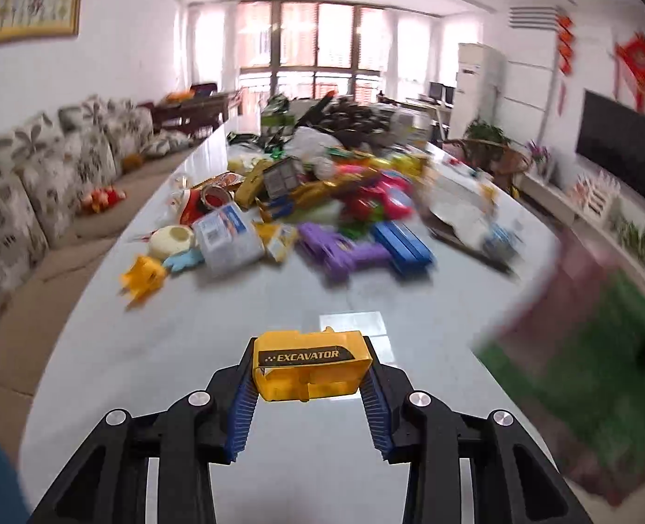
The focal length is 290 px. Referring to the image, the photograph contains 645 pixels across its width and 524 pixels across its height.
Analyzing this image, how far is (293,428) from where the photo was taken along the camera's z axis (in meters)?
0.176

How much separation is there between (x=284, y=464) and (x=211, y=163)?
2.111ft

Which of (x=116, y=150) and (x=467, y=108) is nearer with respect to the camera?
(x=116, y=150)

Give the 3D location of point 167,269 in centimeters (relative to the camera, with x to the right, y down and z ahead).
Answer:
(-18.1, 0.7, 30.3)

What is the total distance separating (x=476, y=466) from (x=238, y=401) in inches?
2.83

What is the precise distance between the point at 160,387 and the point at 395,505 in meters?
0.197

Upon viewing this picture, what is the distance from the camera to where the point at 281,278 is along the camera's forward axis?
304 millimetres

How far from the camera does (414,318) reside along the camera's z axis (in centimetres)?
26.8

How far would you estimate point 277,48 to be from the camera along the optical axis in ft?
11.979

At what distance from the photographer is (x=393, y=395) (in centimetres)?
8.0

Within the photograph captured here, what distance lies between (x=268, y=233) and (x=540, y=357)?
0.341m

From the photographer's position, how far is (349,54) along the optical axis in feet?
12.656

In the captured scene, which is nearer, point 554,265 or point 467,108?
point 554,265

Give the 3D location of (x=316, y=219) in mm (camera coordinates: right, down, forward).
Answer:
(-7, -56, 375)

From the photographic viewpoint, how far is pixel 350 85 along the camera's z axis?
4201mm

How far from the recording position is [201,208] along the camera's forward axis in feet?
1.220

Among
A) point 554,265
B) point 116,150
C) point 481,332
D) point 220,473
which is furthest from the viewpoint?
point 116,150
